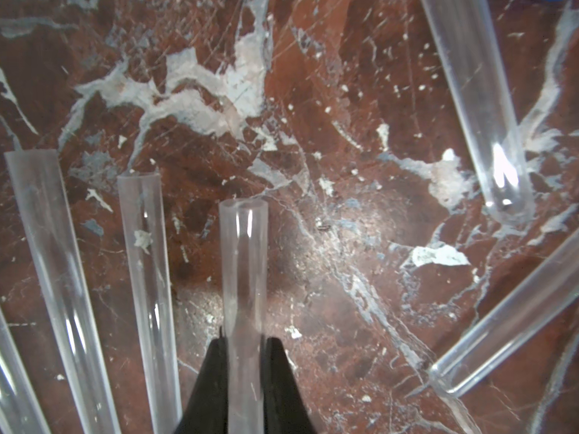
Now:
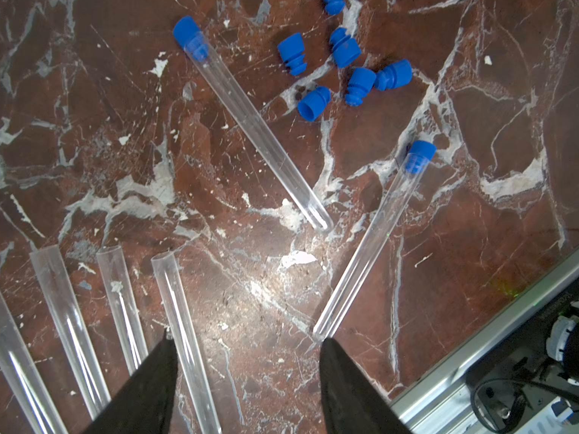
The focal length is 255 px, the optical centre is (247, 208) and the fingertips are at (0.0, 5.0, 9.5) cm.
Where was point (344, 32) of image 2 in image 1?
out of view
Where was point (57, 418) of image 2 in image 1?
[34, 406]
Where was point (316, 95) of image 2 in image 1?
out of view
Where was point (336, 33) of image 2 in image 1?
out of view
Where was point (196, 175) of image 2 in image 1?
[308, 72]
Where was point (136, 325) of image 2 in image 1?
[164, 304]
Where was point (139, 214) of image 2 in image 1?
[196, 126]
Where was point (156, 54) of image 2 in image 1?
out of view
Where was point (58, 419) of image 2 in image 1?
[36, 407]
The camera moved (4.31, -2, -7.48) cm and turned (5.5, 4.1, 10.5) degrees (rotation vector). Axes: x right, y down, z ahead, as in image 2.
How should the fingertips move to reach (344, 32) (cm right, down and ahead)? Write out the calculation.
In image 1: out of view, so can't triangulate
Estimated depth: about 16.9 cm
Right of the camera: about 6.4 cm
Down from the camera: about -11.0 cm
Offset = (right, down, depth) - fingertips = (6.4, -11.0, 16.9) - (0.0, 5.0, 9.5) = (6.4, -16.0, 7.4) cm
Between the fingers? no
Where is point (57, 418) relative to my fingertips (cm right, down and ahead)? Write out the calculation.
In image 1: (34, 406)
Lens distortion: small
Without the rotation = (34, 406) rotated by (-5.5, -4.1, -10.5) degrees = (28, 509)
Shift in y = 509 - 418 = 91 px
Pixels from centre = 509 - 208 = 301 px
Depth = (focal length * move down - pixels from centre * move ahead) / shift = (255 * (-2) - 301 * (-7.48)) / 91 = (-510 - (-2251.48)) / 91 = 1741.48 / 91 = 19.1 cm
Right of the camera: about -14.3 cm
Down from the camera: about 14.8 cm
Offset = (right, down, depth) - fingertips = (-14.3, 14.8, 19.1) - (0.0, 5.0, 9.5) = (-14.3, 9.8, 9.6) cm
Between the fingers? no
